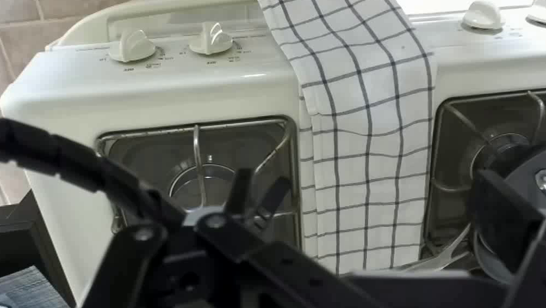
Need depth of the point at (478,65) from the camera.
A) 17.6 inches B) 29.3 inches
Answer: A
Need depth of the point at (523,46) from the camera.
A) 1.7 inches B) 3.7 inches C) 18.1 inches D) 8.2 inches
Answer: C
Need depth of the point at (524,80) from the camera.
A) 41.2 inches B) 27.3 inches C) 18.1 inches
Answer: C
